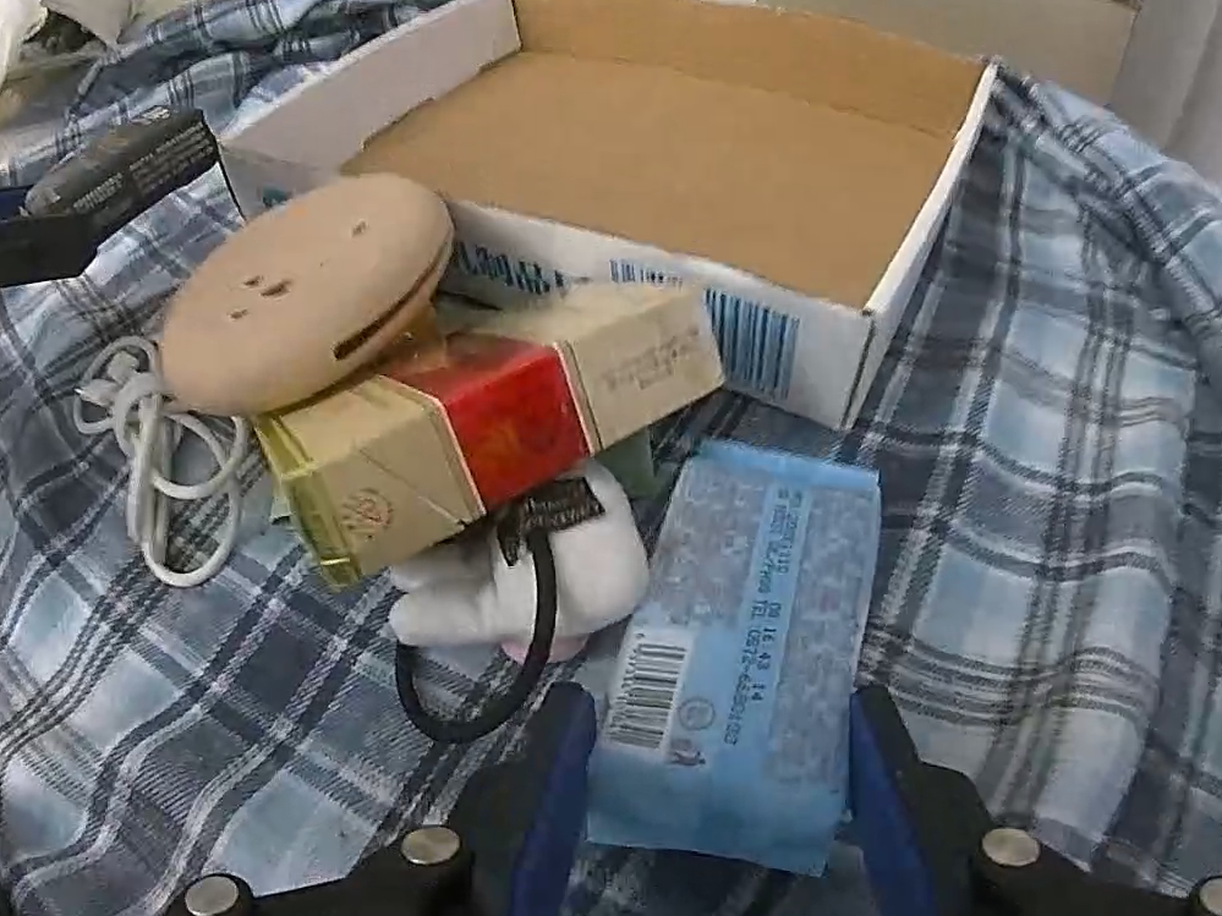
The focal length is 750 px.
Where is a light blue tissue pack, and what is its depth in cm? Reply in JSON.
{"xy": [722, 745], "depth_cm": 11.7}
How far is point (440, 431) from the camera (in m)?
0.122
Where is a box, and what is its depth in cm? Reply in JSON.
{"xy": [776, 160], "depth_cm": 26.6}
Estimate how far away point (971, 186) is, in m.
0.272
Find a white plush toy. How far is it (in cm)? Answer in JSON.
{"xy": [464, 591], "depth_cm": 13.5}
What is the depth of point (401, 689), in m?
0.141
